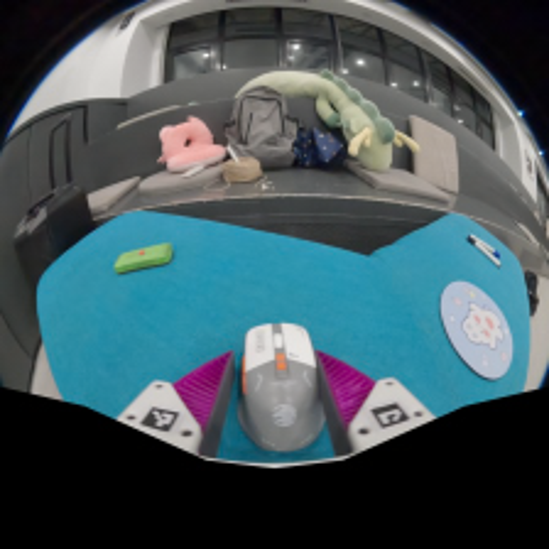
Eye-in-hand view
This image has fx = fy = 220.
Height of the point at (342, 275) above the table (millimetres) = 0
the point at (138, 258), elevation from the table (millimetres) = 20
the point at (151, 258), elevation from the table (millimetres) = 18
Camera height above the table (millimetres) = 187
